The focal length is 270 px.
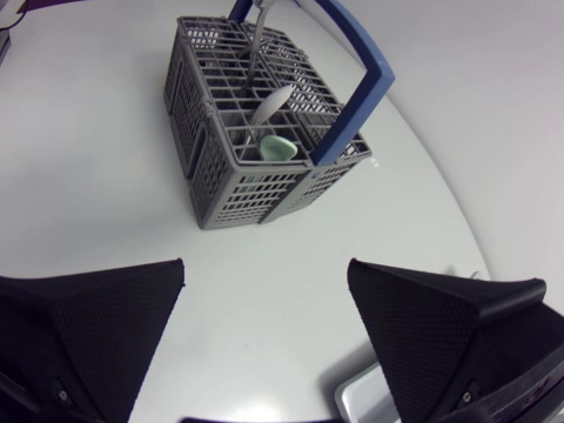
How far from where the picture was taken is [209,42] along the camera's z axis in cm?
22.4

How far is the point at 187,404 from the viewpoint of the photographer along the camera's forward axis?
17.9 centimetres

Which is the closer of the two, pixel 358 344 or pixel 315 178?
pixel 315 178

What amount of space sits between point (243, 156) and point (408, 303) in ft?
0.484

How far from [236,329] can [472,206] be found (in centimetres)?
63.0

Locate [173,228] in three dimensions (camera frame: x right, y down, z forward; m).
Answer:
(-0.107, 0.018, 0.249)

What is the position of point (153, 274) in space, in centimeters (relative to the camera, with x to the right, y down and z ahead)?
(-4.0, 2.0, 7.6)

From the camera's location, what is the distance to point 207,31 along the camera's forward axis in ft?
0.764

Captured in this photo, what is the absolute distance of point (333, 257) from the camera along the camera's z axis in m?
0.323

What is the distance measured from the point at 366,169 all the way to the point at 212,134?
0.314 m

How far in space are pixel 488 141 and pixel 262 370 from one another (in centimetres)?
65.0

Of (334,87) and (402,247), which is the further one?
(334,87)

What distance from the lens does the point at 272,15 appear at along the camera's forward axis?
61.9 cm

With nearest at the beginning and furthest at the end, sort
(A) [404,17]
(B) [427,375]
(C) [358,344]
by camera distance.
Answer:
(B) [427,375], (C) [358,344], (A) [404,17]

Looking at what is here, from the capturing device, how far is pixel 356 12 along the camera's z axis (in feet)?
2.072

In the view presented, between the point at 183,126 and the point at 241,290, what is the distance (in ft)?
0.589

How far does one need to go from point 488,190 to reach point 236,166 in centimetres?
63.4

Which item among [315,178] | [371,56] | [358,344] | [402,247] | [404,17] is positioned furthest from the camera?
[404,17]

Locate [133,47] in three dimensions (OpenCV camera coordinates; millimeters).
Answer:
(-246, -272, 332)

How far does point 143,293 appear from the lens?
7.0cm

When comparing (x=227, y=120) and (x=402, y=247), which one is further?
(x=402, y=247)

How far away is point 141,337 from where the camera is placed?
0.067 meters

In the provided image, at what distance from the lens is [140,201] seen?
0.802ft
